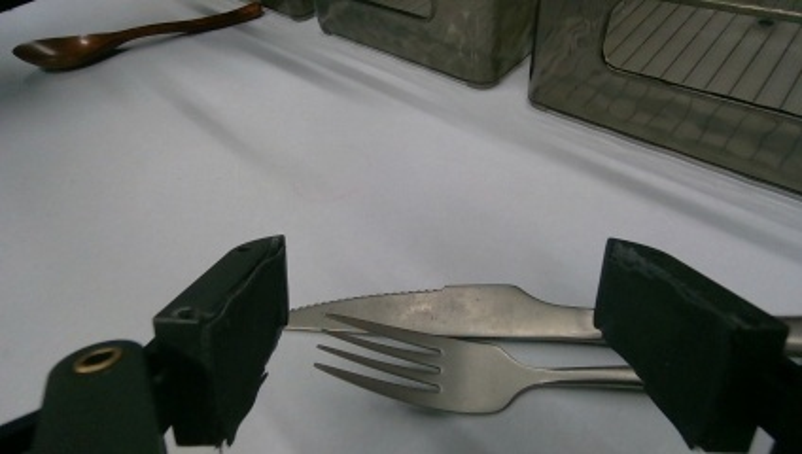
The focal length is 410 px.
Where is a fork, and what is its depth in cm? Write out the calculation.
Location: (471, 377)
Endpoints: (471, 413), (484, 343)
Size in pixels = √((484 - 471)² + (413 - 343)²) = 71 px
Real size ≈ 2.2 cm
Depth = focal length · real size / size in pixels = 410 · 2.2 / 71 = 12.7 cm
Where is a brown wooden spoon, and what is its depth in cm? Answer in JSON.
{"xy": [57, 53], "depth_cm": 30.5}
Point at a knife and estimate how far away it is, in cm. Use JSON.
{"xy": [490, 311], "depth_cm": 14.3}
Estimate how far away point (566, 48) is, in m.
0.18
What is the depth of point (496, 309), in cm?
14.3
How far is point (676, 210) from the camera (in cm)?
15.9
